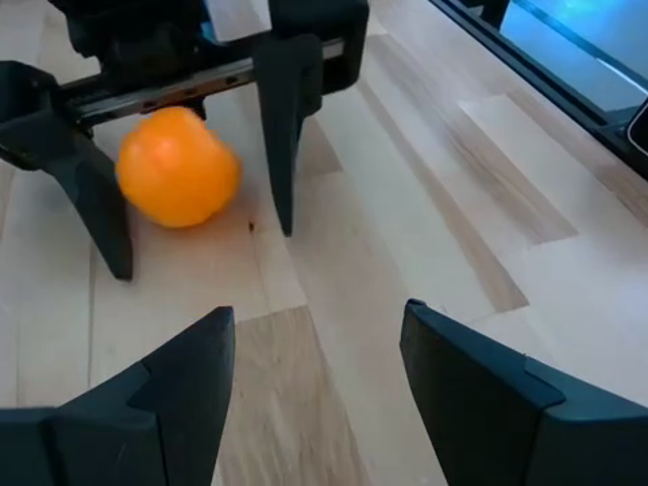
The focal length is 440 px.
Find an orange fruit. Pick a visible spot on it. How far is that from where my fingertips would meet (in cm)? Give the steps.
Where the fingertips would meet: at (314, 324), depth ~ 11.0 cm
Orange fruit: at (178, 166), depth ~ 18.0 cm
Ahead = object depth - fingertip depth = 18.0 - 11.0 = 7.0 cm
Right of the fingertips ~ -4.9 cm
Down from the fingertips ~ -5.3 cm
Total distance = sqrt(ahead**2 + right**2 + down**2) = sqrt(7.0**2 + (-4.9)**2 + (-5.3)**2) = 10.1 cm
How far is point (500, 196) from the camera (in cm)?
22.4
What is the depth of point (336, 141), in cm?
25.9
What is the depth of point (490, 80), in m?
0.292
